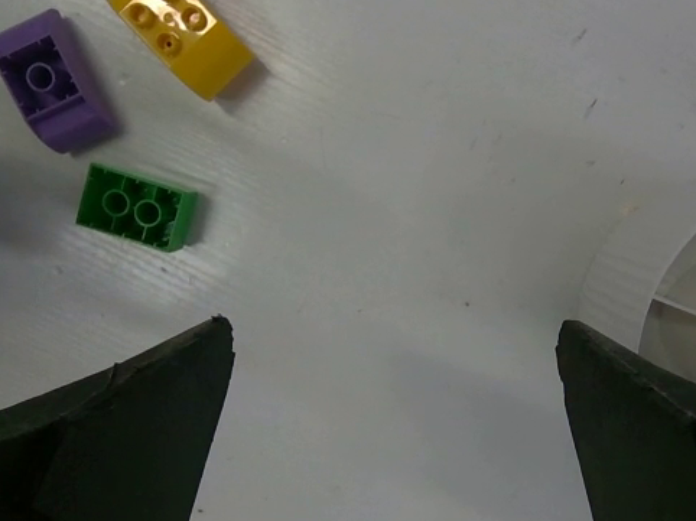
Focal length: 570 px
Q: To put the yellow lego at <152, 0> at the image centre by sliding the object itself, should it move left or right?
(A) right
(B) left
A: (A)
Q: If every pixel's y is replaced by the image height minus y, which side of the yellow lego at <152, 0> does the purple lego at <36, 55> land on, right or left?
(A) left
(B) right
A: (A)
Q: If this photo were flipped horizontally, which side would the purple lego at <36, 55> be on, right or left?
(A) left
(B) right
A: (B)
